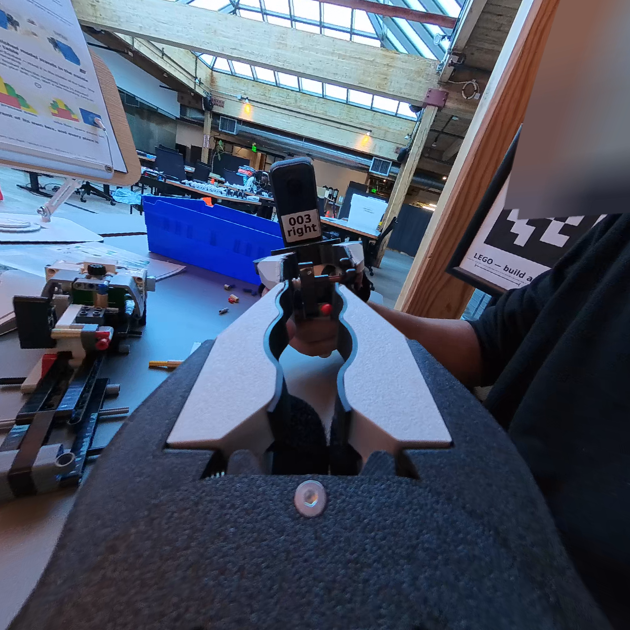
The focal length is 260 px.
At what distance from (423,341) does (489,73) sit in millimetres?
5751

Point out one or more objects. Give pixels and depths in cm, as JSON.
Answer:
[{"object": "instruction board", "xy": [51, 85], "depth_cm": 40.0}, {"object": "yellow axle", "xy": [165, 364], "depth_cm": 24.5}, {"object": "blue bin", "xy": [211, 232], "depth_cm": 47.9}]

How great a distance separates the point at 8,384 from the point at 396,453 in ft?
0.878

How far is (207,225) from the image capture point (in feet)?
1.557

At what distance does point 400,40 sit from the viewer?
14.877 feet

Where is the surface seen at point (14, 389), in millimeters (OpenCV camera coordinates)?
(-214, 53, 189)

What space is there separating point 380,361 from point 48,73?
25.59 inches

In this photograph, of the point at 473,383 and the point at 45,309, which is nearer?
the point at 45,309

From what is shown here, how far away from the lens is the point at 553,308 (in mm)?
280

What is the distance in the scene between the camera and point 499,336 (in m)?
0.359

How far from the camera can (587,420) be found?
8.05 inches

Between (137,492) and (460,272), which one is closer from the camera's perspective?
(137,492)

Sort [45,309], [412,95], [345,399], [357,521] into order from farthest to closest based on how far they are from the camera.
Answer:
[412,95] > [45,309] > [345,399] > [357,521]

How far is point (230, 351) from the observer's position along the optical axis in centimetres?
9.0

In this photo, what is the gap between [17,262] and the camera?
332 millimetres

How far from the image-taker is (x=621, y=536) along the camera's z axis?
0.161 meters

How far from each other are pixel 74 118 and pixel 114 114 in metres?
0.077

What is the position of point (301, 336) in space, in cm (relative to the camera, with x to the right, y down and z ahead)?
(-1.4, 2.2, 26.9)
